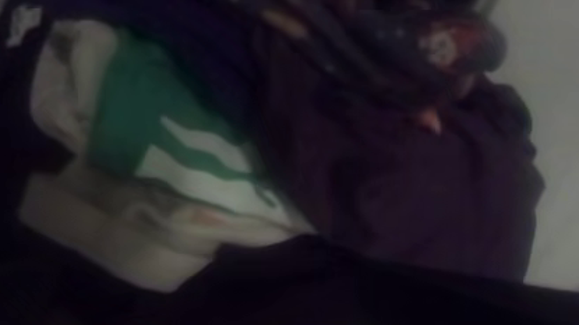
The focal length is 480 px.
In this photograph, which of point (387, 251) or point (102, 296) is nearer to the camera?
point (102, 296)

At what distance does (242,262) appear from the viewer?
226mm

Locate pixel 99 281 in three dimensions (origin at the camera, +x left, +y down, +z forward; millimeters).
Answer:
(77, 50, 184)

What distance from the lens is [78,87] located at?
0.636ft

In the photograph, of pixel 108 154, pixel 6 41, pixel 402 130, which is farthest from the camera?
pixel 6 41

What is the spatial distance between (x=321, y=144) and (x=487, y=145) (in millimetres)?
117

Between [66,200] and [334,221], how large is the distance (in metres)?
0.11

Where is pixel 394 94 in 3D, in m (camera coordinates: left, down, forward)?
(-0.044, -0.028, 0.196)

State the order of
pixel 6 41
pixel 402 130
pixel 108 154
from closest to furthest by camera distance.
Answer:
pixel 108 154, pixel 402 130, pixel 6 41

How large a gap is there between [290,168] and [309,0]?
0.228 ft

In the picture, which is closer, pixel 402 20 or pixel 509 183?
pixel 402 20

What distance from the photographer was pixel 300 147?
19.9cm

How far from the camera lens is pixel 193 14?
197 millimetres

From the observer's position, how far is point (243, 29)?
201 millimetres

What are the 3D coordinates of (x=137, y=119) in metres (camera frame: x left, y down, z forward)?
(0.060, -0.017, 0.184)

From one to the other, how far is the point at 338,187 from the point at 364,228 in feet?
0.07

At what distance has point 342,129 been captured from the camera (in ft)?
0.65

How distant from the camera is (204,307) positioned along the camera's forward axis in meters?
0.21

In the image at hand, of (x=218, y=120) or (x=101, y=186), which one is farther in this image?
(x=218, y=120)

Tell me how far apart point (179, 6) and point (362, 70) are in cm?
8.3

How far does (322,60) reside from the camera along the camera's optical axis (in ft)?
0.63

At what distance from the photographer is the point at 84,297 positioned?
18.4 centimetres

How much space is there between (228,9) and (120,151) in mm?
75
